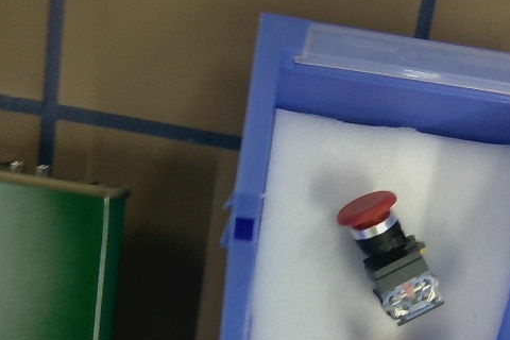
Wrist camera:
Starting a slow downward pan at the top of the picture, which would a viewer see before the other: the foam or the red button @ (369,208)?
the red button

Is the strip of image to the left of the red button @ (369,208) narrower than the strip to its right?
no

If only the left half of the picture were blacked out, would the red button @ (369,208) be mostly blacked out too?
no

Pushing a blind up over this picture from the bottom, which disappears first: the foam or the red button @ (369,208)?
the foam

